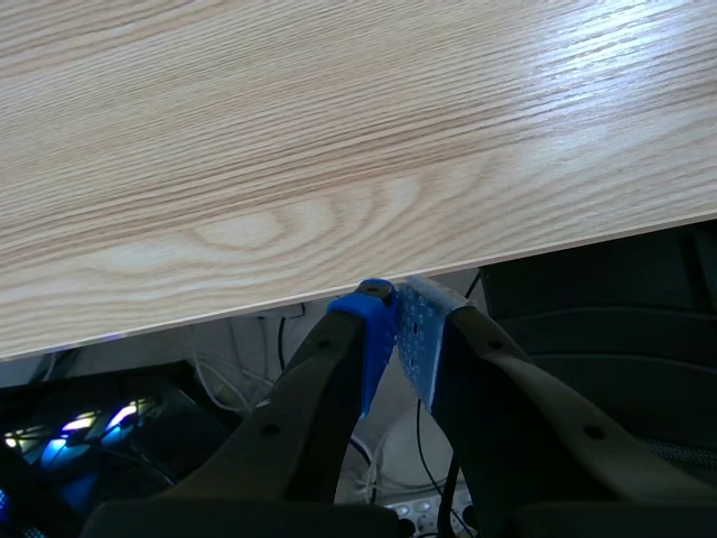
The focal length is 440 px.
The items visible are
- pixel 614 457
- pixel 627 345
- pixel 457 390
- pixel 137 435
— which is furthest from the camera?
pixel 137 435

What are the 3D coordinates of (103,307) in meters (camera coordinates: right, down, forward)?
(-0.104, 0.012, 0.177)

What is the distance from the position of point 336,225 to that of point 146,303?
3.24 inches

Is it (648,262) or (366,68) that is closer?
(366,68)

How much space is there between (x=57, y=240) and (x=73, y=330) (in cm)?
3.9

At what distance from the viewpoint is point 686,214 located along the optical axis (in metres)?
0.137

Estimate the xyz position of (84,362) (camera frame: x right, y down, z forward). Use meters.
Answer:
(-0.666, 0.203, 1.049)

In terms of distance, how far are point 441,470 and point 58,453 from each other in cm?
70.6

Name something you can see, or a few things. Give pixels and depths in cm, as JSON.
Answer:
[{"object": "table", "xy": [337, 169], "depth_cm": 16.1}]

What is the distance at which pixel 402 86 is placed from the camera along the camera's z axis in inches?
6.26

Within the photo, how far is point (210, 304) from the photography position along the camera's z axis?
0.167m

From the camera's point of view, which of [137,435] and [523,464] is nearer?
[523,464]

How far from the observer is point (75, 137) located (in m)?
0.187

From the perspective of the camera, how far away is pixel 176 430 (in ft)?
2.840

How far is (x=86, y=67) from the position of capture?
0.619 feet

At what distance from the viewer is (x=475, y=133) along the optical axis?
0.152 metres

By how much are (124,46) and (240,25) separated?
5.3 cm

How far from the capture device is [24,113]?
19.3 cm
